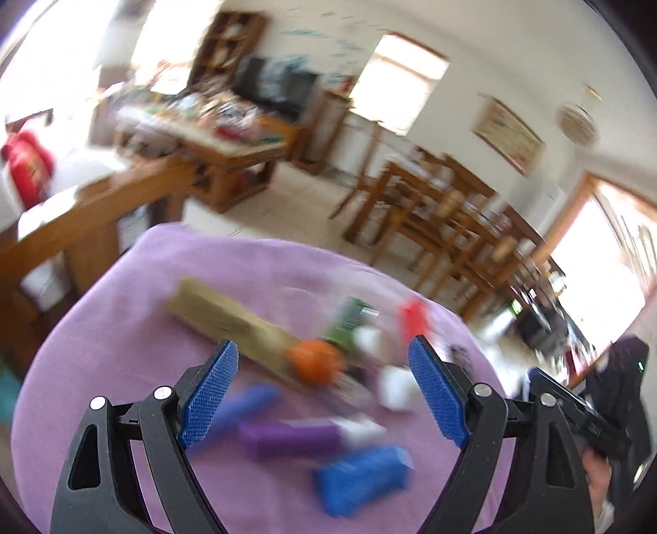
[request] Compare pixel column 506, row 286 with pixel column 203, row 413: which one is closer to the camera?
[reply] I'd say pixel column 203, row 413.
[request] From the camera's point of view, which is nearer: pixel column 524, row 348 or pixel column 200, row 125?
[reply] Pixel column 200, row 125, I think.
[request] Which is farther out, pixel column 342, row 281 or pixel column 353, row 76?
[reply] Farther: pixel column 353, row 76
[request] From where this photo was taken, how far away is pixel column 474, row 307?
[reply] About 1.81 meters from the camera.
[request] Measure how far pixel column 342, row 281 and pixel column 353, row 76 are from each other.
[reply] Somewhere around 3.16 meters.
